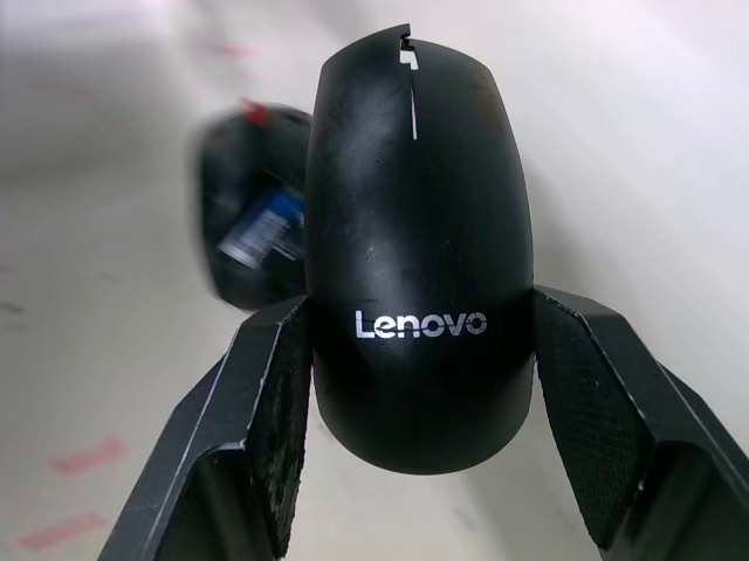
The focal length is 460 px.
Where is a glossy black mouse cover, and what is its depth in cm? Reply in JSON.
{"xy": [417, 219], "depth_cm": 8.9}
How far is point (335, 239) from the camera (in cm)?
9.4
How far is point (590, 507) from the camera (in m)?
0.070
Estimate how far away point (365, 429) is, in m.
0.090
